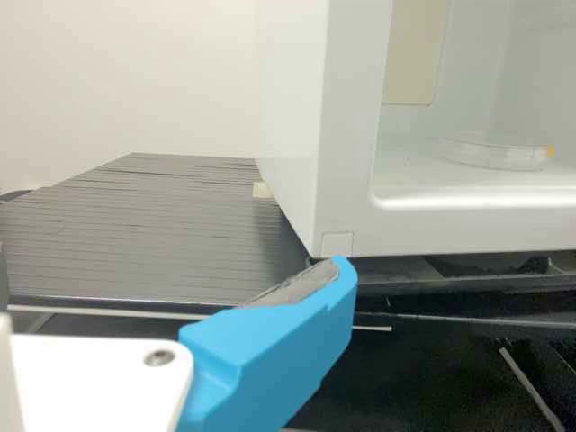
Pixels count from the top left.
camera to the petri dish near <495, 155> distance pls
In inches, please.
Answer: 13.4 in
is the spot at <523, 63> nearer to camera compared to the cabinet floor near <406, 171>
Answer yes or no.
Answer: No
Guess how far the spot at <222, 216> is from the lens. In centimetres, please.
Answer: 43.6 cm
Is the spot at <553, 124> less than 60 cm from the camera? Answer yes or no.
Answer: Yes
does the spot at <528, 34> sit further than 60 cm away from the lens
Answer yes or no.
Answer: No
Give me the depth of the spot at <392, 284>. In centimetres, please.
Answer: 26.2 cm
